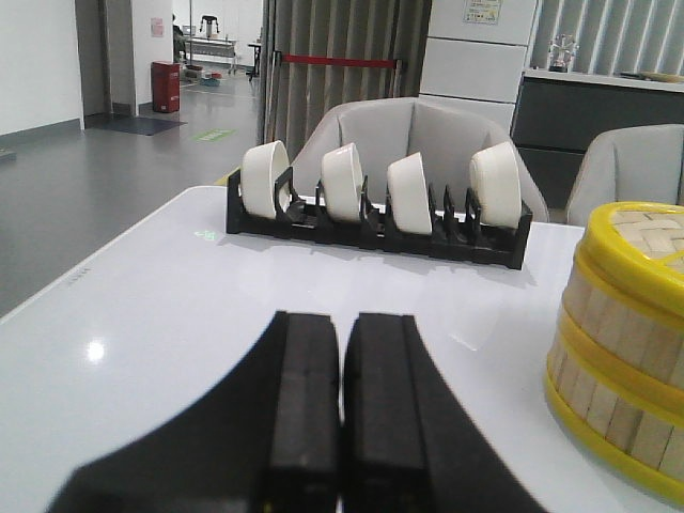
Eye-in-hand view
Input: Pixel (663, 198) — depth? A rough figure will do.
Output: 104cm
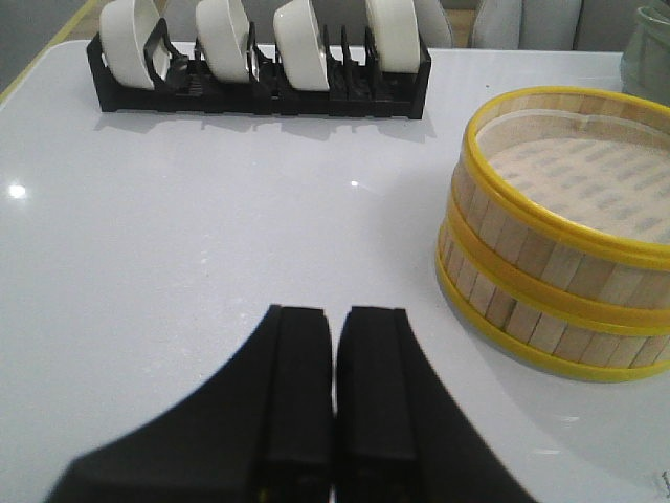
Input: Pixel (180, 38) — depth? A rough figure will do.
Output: 82cm
